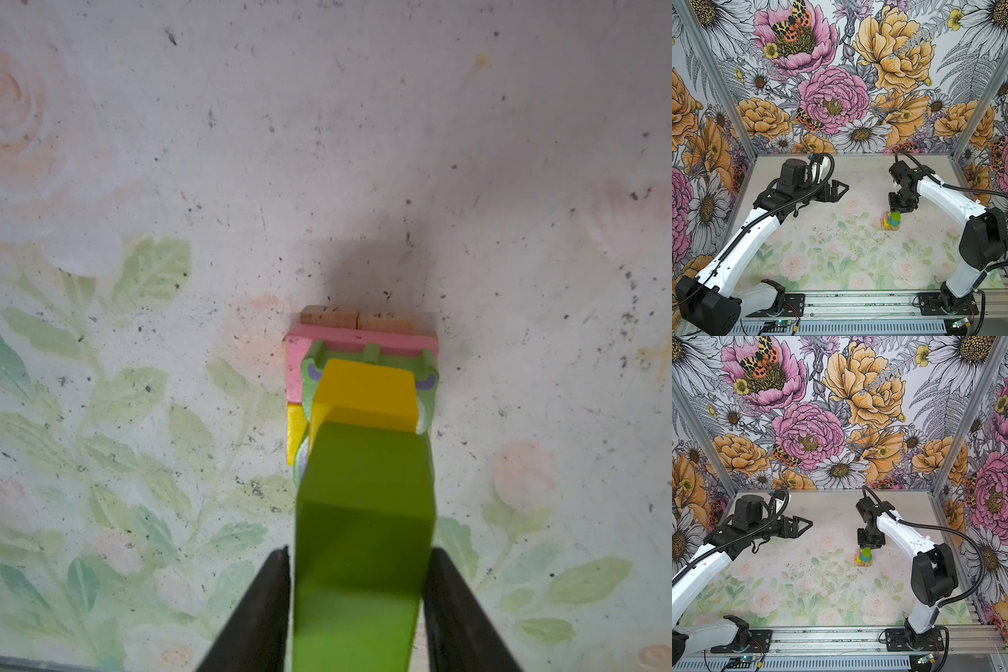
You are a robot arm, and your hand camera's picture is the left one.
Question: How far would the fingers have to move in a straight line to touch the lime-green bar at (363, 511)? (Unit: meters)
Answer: 0.027 meters

